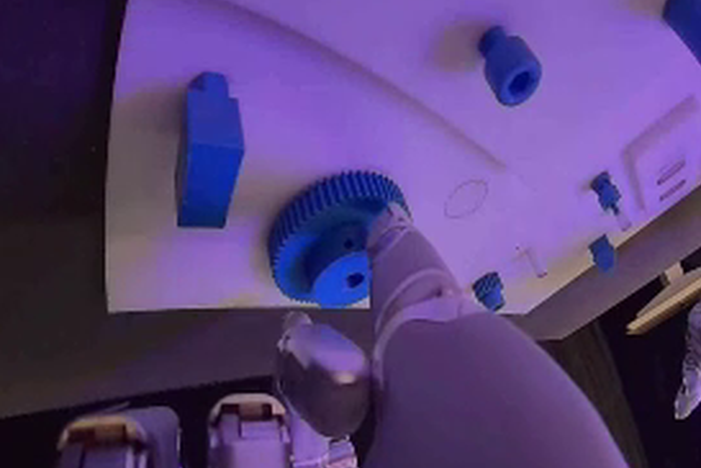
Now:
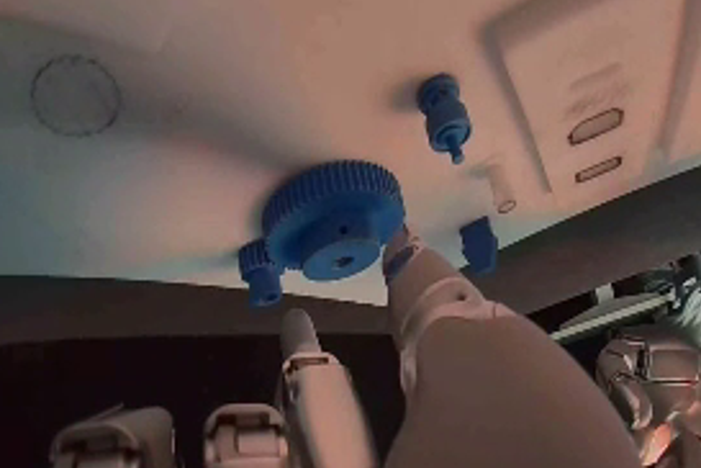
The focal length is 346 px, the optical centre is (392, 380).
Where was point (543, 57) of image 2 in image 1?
[651, 153]
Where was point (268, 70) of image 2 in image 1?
[543, 180]
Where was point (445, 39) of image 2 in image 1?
[610, 154]
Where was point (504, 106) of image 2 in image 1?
[627, 173]
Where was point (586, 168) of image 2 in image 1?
[666, 190]
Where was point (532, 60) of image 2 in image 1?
[646, 155]
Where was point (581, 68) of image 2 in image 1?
[666, 150]
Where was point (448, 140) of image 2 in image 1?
[613, 201]
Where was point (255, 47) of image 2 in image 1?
[544, 171]
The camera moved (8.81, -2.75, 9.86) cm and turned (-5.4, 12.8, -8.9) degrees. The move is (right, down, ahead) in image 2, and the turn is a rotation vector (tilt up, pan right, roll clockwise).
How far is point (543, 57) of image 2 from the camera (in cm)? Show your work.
In image 1: (651, 153)
Lens distortion: too large to triangulate
Depth ≈ 7.5 cm
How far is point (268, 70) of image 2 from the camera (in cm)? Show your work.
In image 1: (543, 180)
Lens distortion: too large to triangulate
Depth ≈ 7.1 cm
